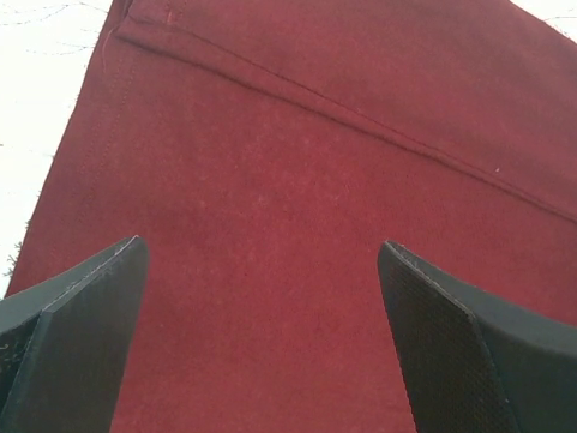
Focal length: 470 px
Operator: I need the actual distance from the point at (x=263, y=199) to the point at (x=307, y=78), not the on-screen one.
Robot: Roughly 67 mm.
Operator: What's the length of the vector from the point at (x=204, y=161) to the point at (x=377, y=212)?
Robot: I get 101 mm.
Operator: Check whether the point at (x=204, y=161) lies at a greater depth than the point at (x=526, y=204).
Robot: No
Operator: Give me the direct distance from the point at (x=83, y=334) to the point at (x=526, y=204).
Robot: I'd say 279 mm.
